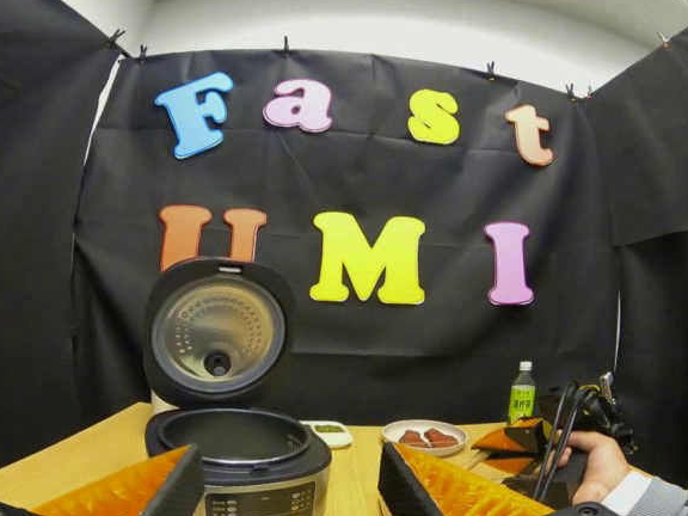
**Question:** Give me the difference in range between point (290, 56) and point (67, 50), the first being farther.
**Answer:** approximately 15.3 inches

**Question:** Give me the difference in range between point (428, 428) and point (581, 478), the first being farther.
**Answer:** approximately 20.4 inches

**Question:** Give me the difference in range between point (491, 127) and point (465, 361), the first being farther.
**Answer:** approximately 6.9 inches

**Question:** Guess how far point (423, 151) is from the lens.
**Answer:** approximately 47.8 inches

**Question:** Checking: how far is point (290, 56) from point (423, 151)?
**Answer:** approximately 24.8 inches

